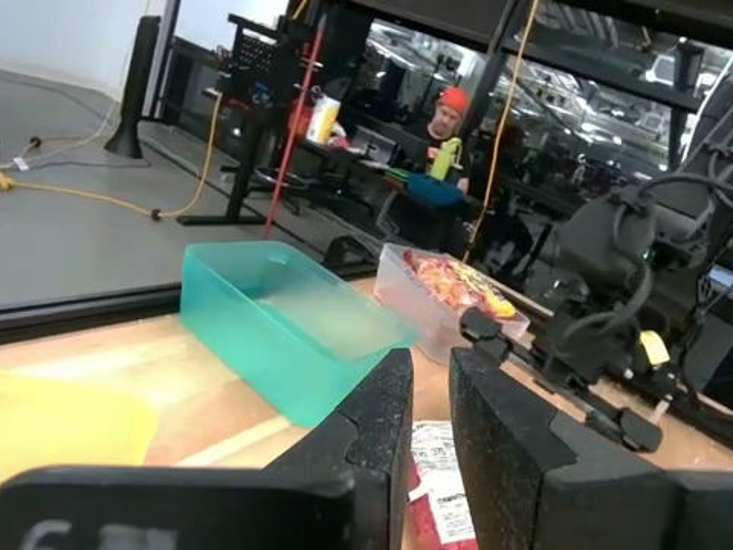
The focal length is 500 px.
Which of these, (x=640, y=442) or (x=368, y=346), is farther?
(x=368, y=346)

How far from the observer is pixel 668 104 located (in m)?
2.863

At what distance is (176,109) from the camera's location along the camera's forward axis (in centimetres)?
375.5

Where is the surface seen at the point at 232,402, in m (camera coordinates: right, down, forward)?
(-0.097, 0.092, 0.360)

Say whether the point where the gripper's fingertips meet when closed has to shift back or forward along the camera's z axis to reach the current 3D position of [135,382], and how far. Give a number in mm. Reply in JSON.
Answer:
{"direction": "forward", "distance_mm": 232}

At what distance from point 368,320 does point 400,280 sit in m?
0.147

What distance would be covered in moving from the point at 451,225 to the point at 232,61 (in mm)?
1249

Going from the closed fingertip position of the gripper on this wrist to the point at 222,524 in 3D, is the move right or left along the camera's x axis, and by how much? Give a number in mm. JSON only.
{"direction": "left", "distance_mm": 24}

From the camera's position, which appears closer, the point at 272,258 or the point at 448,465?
the point at 448,465

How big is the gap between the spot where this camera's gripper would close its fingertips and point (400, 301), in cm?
48.8

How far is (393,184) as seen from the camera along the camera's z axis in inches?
81.32

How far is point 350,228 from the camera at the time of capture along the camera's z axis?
3.431 m

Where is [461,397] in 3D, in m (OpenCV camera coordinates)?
(0.017, 0.022, 0.090)

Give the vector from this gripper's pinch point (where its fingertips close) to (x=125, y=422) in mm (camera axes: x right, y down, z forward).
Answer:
(-127, 49, 125)

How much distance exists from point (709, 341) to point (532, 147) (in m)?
2.536

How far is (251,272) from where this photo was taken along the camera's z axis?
1.580 ft

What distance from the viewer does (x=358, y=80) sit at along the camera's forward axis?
349.0cm

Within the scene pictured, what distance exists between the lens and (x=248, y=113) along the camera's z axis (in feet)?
7.395

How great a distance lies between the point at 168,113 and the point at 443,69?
81.67 inches

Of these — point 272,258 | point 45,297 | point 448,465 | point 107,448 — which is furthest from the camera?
point 45,297

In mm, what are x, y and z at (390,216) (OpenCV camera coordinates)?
(136, -333, 2812)

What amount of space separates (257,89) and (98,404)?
2.203 m

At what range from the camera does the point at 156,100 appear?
377.1 cm

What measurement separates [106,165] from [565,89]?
287.7 cm

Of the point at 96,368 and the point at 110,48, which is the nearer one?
the point at 96,368

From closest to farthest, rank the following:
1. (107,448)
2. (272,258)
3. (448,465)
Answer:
(107,448)
(448,465)
(272,258)

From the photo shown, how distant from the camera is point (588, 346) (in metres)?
0.383
